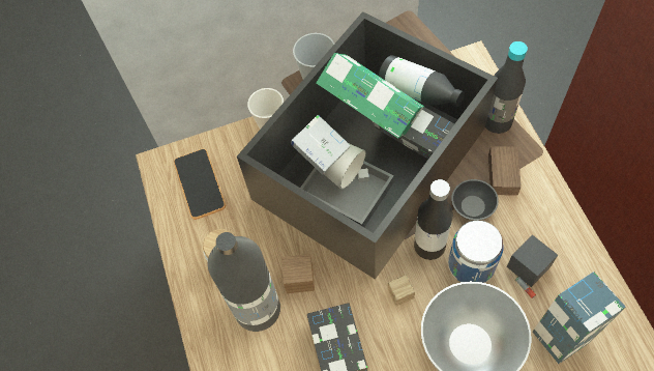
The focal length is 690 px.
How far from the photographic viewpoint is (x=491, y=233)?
3.957 feet

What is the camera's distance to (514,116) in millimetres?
1404

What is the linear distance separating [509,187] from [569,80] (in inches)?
56.78

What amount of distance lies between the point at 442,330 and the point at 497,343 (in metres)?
0.10

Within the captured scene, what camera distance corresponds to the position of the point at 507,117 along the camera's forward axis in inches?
54.25

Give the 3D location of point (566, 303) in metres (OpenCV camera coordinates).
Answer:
(0.361, 0.178, 1.053)

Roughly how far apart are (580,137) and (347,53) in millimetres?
845

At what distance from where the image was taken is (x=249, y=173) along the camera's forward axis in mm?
1267

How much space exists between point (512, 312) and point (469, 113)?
358 mm

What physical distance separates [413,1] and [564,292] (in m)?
1.07

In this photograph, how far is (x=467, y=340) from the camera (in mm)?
1226

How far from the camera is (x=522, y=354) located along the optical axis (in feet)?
3.81

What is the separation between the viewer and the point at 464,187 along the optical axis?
1351 millimetres

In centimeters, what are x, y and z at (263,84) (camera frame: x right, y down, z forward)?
(-18.2, -28.8, 197.1)

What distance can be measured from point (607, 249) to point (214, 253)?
1.33 m

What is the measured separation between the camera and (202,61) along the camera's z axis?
5.922 ft

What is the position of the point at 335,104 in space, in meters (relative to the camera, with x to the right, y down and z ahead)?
(0.018, -0.173, 1.473)

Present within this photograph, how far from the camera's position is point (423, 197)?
127.9 cm
